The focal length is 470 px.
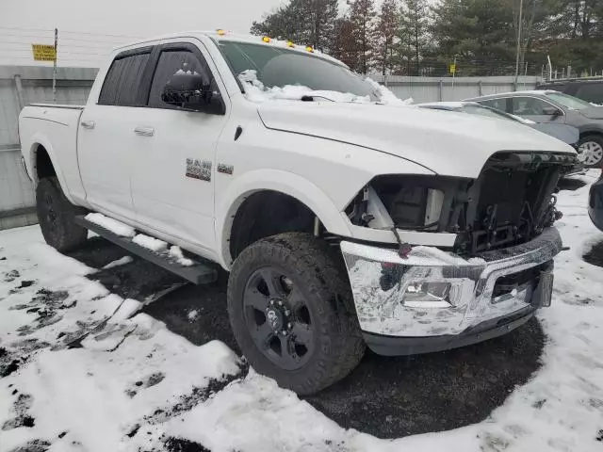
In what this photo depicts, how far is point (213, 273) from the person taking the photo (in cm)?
311

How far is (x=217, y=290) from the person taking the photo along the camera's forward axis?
4.07 meters

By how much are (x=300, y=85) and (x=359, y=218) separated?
56.3 inches

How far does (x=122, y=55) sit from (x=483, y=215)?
3.50 m

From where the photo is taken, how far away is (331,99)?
3.03 meters

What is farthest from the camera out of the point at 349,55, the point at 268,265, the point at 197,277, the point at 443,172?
the point at 349,55

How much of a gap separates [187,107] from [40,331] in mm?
1870

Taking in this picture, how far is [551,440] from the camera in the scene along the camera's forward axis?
219cm

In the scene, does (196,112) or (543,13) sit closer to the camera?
(196,112)

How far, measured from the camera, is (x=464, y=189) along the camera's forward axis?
208cm

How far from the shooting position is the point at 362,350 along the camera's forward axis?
2.39 meters

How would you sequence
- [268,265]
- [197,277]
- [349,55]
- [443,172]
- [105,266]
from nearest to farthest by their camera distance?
[443,172] → [268,265] → [197,277] → [105,266] → [349,55]

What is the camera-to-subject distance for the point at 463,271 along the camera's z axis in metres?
2.06

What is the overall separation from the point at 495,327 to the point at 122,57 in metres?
3.77

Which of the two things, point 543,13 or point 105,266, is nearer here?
point 105,266

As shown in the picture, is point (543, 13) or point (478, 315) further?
point (543, 13)

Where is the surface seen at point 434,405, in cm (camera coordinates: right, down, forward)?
(71, 96, 250)

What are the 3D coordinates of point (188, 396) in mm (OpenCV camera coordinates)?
(-607, 922, 2521)

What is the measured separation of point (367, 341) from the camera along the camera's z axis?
87.4 inches

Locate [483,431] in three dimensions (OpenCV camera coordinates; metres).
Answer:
(0.88, 1.00, 2.26)

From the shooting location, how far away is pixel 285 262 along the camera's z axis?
7.83ft

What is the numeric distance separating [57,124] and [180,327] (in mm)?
2591

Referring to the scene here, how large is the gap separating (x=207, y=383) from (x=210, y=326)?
2.53 ft
